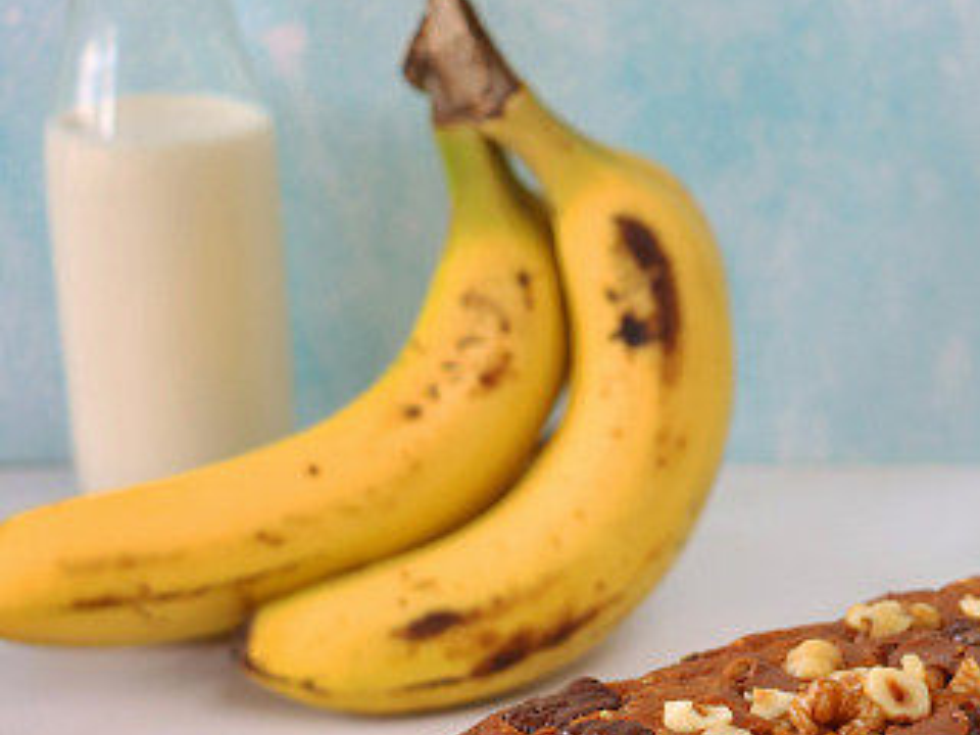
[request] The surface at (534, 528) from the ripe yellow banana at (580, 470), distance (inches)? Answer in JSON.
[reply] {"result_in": 0.7}
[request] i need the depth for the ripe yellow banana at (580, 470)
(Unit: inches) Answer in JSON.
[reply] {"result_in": 31.5}
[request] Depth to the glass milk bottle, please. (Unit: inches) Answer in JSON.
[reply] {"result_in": 31.9}
